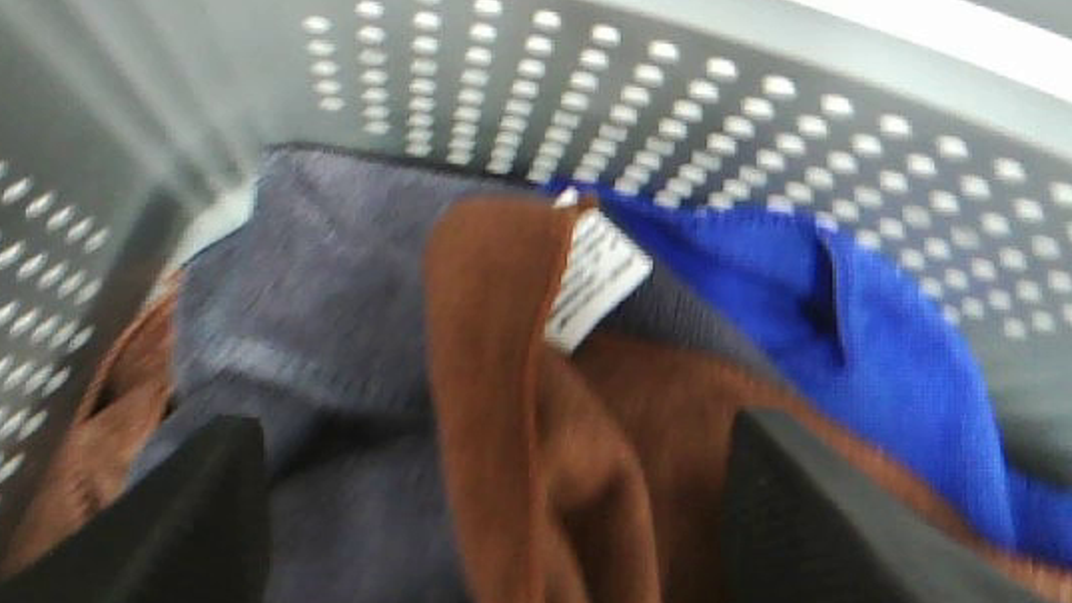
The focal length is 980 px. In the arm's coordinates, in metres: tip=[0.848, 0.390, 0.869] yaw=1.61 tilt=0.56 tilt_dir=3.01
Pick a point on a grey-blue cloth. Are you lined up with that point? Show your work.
Grey-blue cloth: at (328, 370)
Going straight down, the gripper lands at: (454, 464)
Gap right in the picture ≈ -0.023 m
Gap up in the picture ≈ 0.017 m
Picture right, in the arm's axes = (cos(yaw), sin(yaw)) = (cos(1.61), sin(1.61)) = (-0.039, 0.999)
Picture up, in the arm's axes = (-sin(yaw), cos(yaw)) = (-0.999, -0.039)
Move = gap right * picture right + gap up * picture up = -0.023 * (-0.039, 0.999) + 0.017 * (-0.999, -0.039) = (-0.016, -0.024) m
New position = tip + move = (0.848, 0.390) + (-0.016, -0.024) = (0.832, 0.366) m
Distance to move = sqrt((-0.016)^2 + (-0.024)^2) = 0.029 m
Lined up (within 0.02 m)? 0.029 >= 0.02, so no
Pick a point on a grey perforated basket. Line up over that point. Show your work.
Grey perforated basket: at (697, 52)
Going straight down, the gripper lands at: (454, 464)
Gap right in the picture ≈ 0.037 m
Gap up in the picture ≈ 0.068 m
Picture right, in the arm's axes = (cos(yaw), sin(yaw)) = (cos(1.61), sin(1.61)) = (-0.039, 0.999)
Picture up, in the arm's axes = (-sin(yaw), cos(yaw)) = (-0.999, -0.039)
Move = gap right * picture right + gap up * picture up = 0.037 * (-0.039, 0.999) + 0.068 * (-0.999, -0.039) = (-0.069, 0.034) m
New position = tip + move = (0.848, 0.390) + (-0.069, 0.034) = (0.779, 0.424) m
Distance to move = sqrt((-0.069)^2 + 0.034^2) = 0.077 m
Lined up already (within 0.02 m)? 0.077 >= 0.02, so no
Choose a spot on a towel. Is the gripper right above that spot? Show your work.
Towel: at (528, 472)
Going straight down, the gripper lands at: (454, 464)
Gap right in the picture ≈ 0.012 m
Gap up in the picture ≈ 0.000 m
Picture right, in the arm's axes = (cos(yaw), sin(yaw)) = (cos(1.61), sin(1.61)) = (-0.039, 0.999)
Picture up, in the arm's axes = (-sin(yaw), cos(yaw)) = (-0.999, -0.039)
Move = gap right * picture right + gap up * picture up = 0.012 * (-0.039, 0.999) + 0.000 * (-0.999, -0.039) = (0.000, 0.012) m
New position = tip + move = (0.848, 0.390) + (0.000, 0.012) = (0.848, 0.402) m
Distance to move = sqrt(0.000^2 + 0.012^2) = 0.012 m
Lined up (within 0.02 m)? 0.012 < 0.02, so yes
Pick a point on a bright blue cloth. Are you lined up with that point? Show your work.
Bright blue cloth: at (877, 318)
Going straight down, the gripper lands at: (454, 464)
Gap right in the picture ≈ 0.098 m
Gap up in the picture ≈ 0.031 m
Picture right, in the arm's axes = (cos(yaw), sin(yaw)) = (cos(1.61), sin(1.61)) = (-0.039, 0.999)
Picture up, in the arm's axes = (-sin(yaw), cos(yaw)) = (-0.999, -0.039)
Move = gap right * picture right + gap up * picture up = 0.098 * (-0.039, 0.999) + 0.031 * (-0.999, -0.039) = (-0.035, 0.097) m
New position = tip + move = (0.848, 0.390) + (-0.035, 0.097) = (0.813, 0.487) m
Distance to move = sqrt((-0.035)^2 + 0.097^2) = 0.103 m
Lined up (within 0.02 m)? 0.103 >= 0.02, so no
